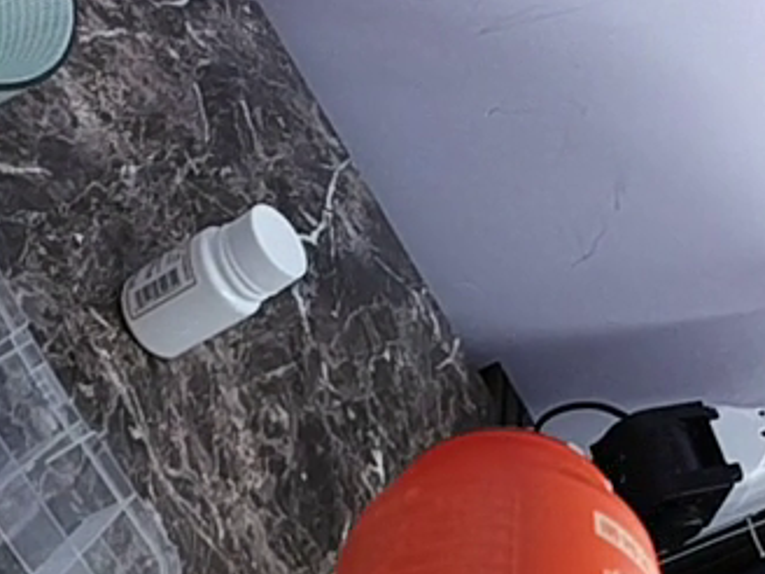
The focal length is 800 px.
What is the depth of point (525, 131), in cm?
64.4
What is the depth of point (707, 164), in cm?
64.3
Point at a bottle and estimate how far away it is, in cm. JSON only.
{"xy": [201, 288], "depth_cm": 24.9}
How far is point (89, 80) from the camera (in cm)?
29.1
